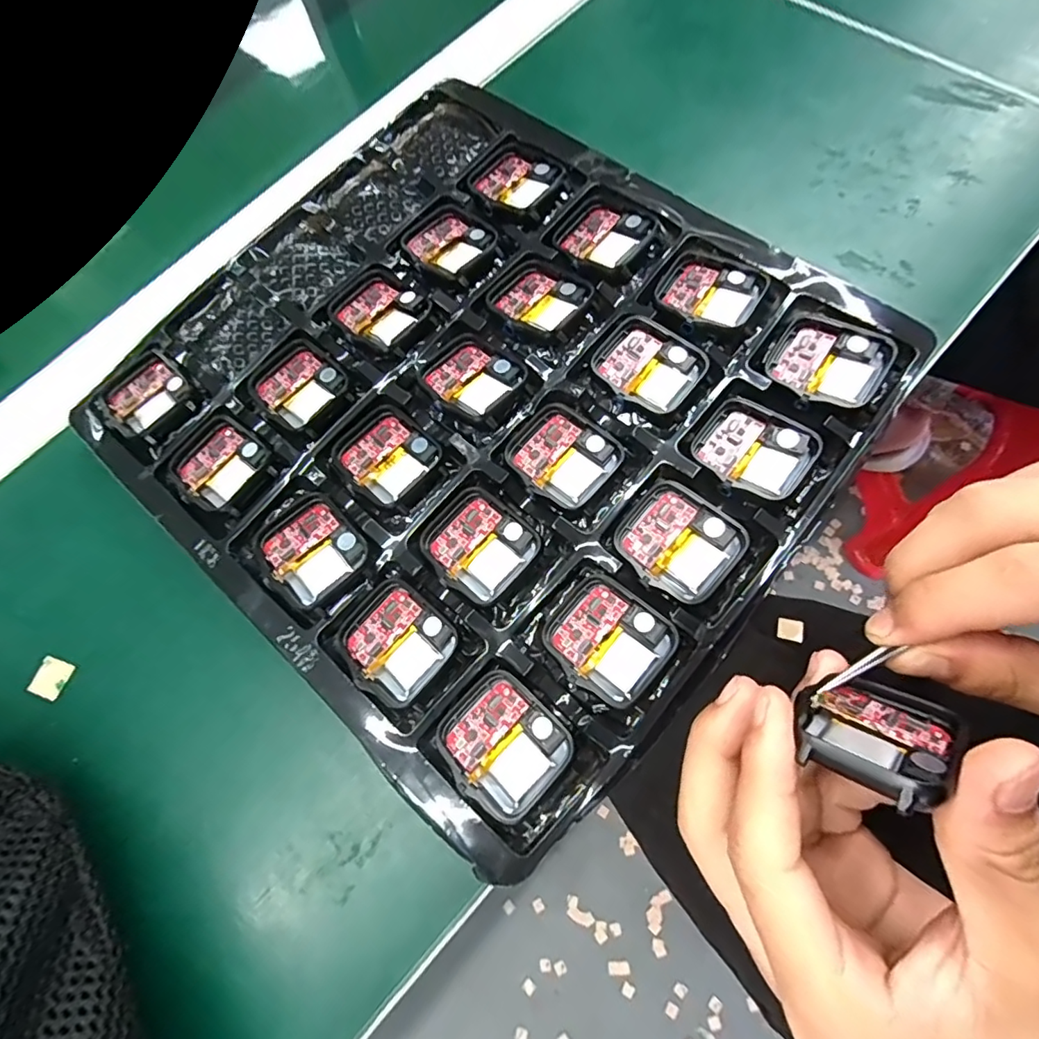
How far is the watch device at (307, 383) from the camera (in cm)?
23.6
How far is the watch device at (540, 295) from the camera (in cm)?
23.7
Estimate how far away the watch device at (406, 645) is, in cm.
19.9
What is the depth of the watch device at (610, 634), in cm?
19.0
